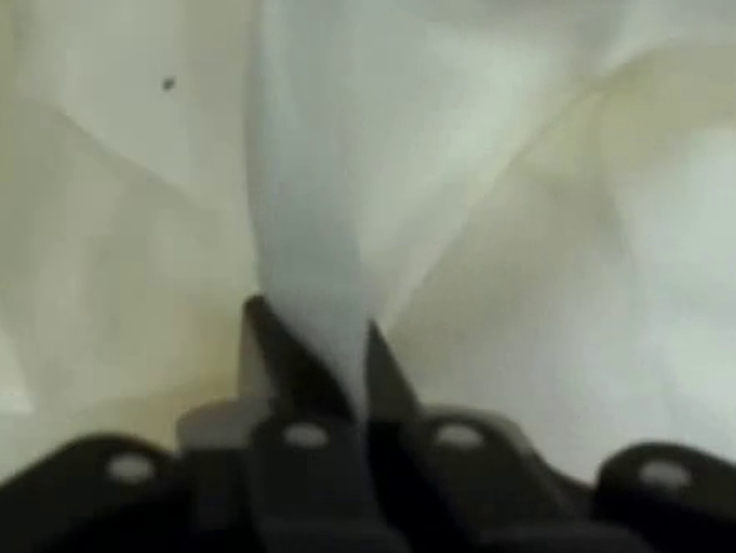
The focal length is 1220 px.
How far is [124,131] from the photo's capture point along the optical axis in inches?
8.34

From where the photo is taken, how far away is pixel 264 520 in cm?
10.7

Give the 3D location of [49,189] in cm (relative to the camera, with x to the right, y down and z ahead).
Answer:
(-5.7, -1.6, 21.4)

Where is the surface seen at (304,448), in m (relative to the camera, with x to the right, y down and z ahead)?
(-0.007, 0.017, 0.126)

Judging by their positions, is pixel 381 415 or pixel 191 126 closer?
pixel 381 415

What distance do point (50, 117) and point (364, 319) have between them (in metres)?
0.08

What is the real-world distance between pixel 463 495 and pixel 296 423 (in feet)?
0.06

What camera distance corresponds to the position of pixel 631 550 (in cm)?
10.8

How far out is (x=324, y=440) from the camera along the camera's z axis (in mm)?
128

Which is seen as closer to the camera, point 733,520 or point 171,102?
point 733,520

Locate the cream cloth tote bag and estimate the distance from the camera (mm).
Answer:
(62, 146), 212 mm

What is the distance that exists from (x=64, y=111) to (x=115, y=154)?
0.040ft

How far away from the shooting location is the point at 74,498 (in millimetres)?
110

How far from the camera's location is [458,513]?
118 millimetres

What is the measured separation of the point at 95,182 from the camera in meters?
0.21

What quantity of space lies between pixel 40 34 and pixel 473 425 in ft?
0.38

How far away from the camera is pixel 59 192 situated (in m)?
0.21
